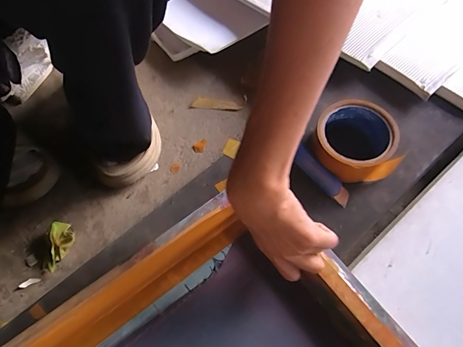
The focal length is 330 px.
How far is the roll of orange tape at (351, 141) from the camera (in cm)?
40.4
